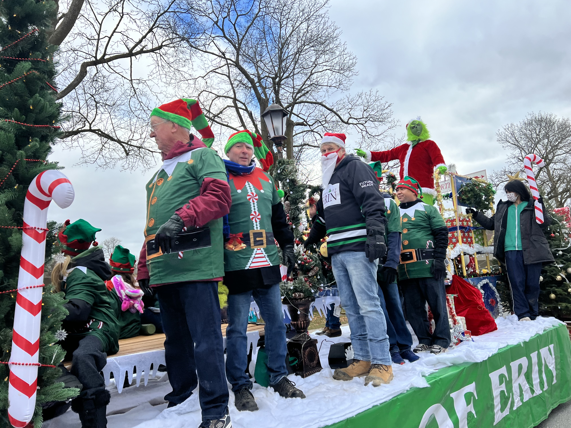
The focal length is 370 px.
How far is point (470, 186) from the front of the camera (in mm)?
7648

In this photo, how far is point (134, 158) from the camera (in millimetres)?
13655

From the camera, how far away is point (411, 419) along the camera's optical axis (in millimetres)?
2587

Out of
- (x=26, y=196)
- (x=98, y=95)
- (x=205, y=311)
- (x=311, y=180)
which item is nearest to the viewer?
(x=26, y=196)

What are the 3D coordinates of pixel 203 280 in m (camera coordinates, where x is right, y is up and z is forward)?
(-0.47, -0.38, 2.14)

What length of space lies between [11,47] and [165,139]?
3.12ft

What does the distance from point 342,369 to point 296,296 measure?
3.13 ft

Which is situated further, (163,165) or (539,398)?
(539,398)

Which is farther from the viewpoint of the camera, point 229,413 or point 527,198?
point 527,198

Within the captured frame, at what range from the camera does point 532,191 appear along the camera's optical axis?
578 cm

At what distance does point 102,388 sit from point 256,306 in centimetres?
368

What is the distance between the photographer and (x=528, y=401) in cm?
388

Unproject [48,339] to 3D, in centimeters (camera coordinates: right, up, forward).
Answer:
(-119, -63, 187)

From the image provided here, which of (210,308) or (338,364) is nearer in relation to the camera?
(210,308)

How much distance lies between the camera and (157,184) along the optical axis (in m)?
2.42

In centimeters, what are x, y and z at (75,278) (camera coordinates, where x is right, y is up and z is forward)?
(-148, -45, 263)

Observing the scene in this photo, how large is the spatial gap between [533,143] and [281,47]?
62.8 ft

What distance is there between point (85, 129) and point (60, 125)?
39.5 feet

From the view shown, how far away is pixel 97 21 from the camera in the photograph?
11635mm

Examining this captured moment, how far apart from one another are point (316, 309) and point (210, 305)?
3944 millimetres

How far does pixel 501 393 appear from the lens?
3.53 m

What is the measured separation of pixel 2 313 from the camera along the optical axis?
178 cm

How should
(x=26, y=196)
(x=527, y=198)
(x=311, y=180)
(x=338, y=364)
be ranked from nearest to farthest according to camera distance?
1. (x=26, y=196)
2. (x=338, y=364)
3. (x=527, y=198)
4. (x=311, y=180)
